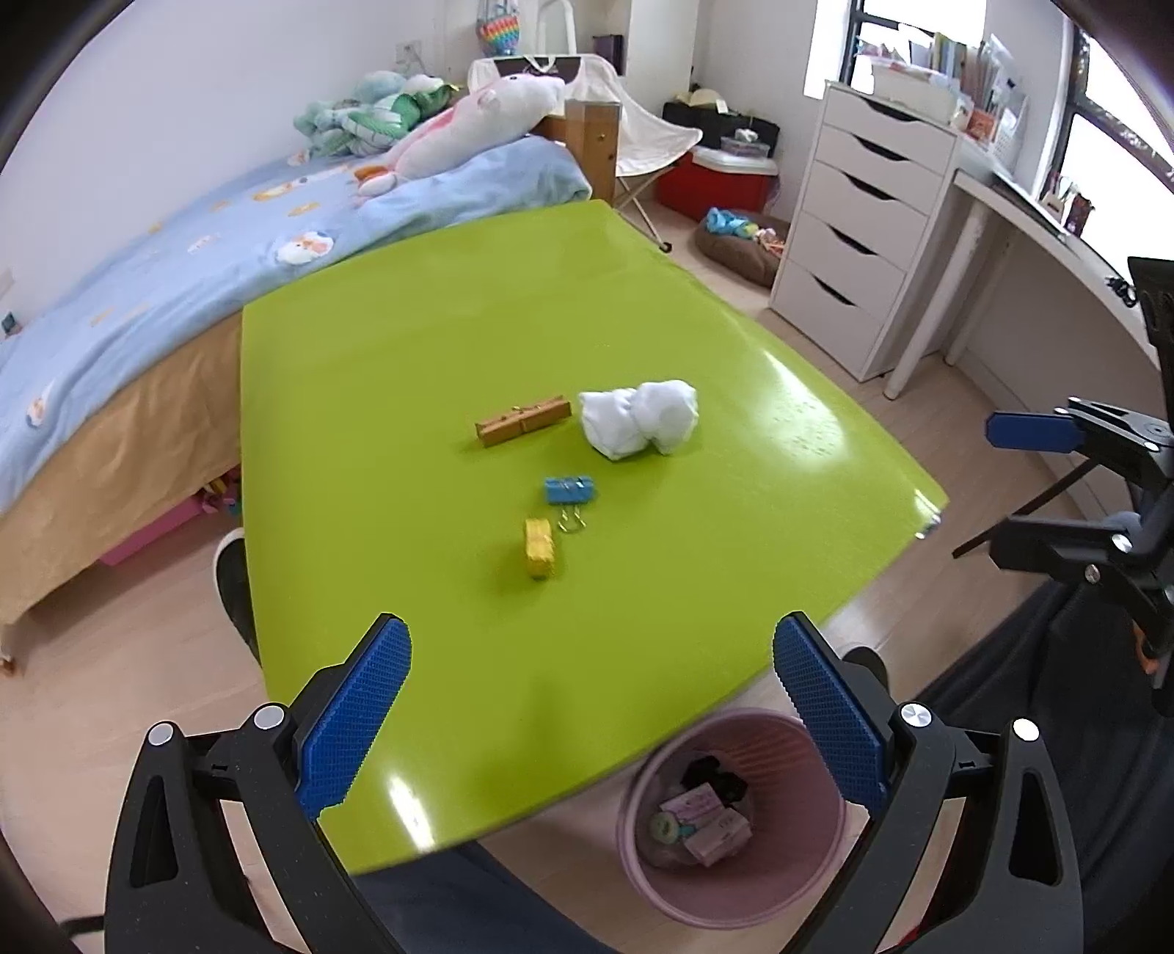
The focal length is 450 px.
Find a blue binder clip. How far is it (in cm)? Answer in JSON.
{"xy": [564, 492], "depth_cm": 24.8}
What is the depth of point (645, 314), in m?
0.374
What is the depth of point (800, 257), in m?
0.942
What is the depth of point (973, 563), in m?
0.675
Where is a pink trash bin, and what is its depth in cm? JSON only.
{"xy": [800, 813], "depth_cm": 34.9}
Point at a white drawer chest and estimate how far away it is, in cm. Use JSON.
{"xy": [882, 166], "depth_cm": 60.5}
